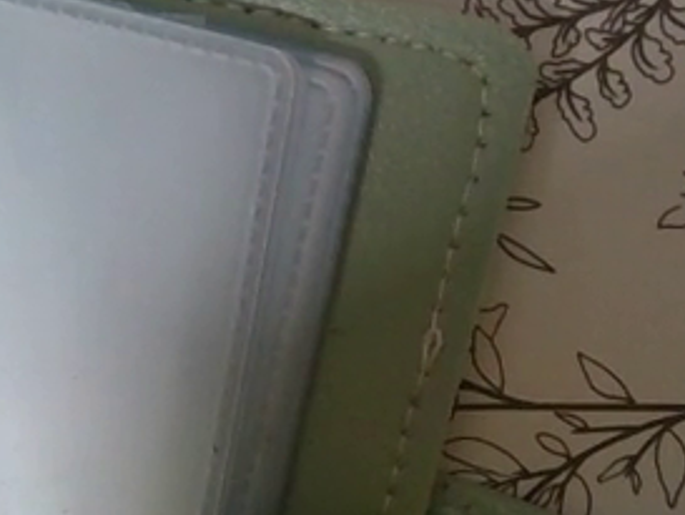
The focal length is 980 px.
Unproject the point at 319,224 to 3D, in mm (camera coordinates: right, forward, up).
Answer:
(-2, 86, 3)

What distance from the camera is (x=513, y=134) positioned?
0.084 m

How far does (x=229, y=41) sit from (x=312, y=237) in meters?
0.018

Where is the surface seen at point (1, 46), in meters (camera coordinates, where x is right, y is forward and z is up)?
(-0.032, 0.088, 0.019)

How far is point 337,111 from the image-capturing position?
0.083 metres

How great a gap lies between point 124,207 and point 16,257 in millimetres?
13

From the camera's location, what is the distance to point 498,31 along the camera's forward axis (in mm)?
84

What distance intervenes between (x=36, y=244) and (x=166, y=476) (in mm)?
25

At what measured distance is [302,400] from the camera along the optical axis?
9.0 centimetres

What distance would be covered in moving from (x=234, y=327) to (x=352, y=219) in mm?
15

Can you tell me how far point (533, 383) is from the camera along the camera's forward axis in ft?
0.298

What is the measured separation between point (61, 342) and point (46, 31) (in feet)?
0.096

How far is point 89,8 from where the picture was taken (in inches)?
3.36

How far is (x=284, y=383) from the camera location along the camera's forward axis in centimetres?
9.0

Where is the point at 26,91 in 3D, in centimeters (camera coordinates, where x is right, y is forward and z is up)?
(-2.9, 8.8, 1.5)

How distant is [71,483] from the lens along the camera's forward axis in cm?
9.6

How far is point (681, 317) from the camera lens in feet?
0.285
